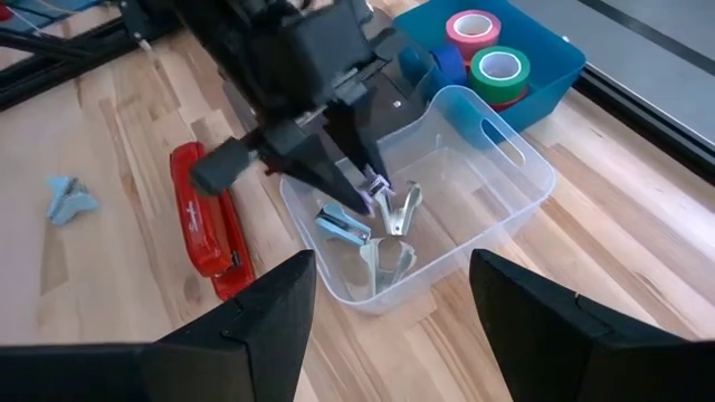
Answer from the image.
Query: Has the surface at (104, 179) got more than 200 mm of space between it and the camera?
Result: yes
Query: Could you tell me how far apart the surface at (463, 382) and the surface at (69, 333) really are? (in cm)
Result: 37.9 cm
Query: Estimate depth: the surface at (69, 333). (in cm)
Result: 35.4 cm
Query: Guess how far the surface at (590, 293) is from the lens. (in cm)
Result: 30.7 cm
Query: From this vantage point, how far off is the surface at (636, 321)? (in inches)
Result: 2.5 in
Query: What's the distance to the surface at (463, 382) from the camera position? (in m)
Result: 0.289 m
